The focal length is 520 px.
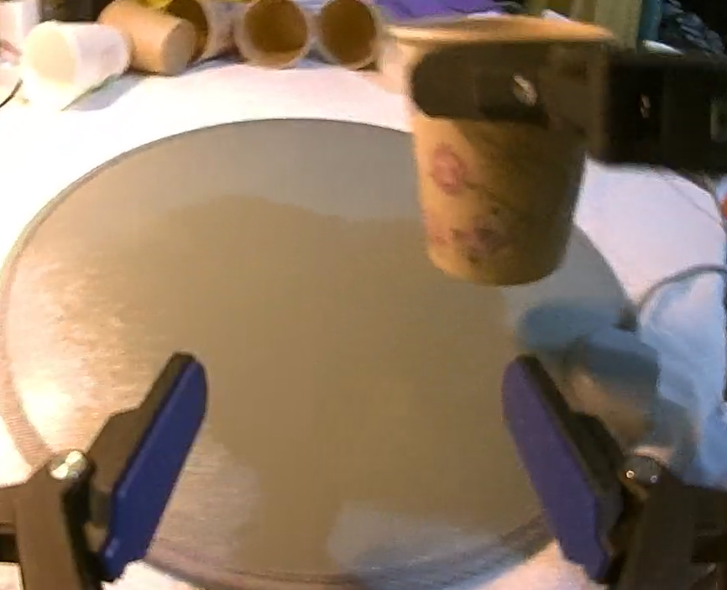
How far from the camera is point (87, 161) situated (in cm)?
28.9

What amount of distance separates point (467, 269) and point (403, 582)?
10.2 centimetres

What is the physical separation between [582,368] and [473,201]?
3.64 inches

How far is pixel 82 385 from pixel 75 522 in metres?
0.119

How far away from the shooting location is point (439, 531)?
0.493 feet

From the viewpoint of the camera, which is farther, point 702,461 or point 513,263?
point 702,461

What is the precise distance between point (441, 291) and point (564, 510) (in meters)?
0.160

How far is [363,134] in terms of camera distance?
356 mm

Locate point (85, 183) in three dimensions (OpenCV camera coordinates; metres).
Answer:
(-0.164, -0.062, 0.266)

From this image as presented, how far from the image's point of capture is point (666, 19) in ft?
4.600

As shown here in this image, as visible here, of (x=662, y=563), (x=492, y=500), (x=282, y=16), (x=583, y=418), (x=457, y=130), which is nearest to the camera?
(x=662, y=563)

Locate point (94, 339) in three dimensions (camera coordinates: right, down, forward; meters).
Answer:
(-0.107, 0.020, 0.185)

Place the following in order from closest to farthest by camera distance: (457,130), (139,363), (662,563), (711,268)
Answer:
(662,563) → (457,130) → (139,363) → (711,268)

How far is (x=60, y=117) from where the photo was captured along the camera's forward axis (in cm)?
33.1

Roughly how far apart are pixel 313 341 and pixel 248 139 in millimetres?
185

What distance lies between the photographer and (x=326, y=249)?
0.820 feet

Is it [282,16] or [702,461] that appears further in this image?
[282,16]

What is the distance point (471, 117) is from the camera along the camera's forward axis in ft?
0.397

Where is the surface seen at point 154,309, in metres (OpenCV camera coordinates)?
(-0.087, 0.007, 0.204)

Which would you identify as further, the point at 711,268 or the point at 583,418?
the point at 711,268

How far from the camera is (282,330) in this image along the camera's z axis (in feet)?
0.676

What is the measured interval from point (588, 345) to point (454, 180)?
10.4 centimetres

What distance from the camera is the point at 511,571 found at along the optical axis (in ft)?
0.470
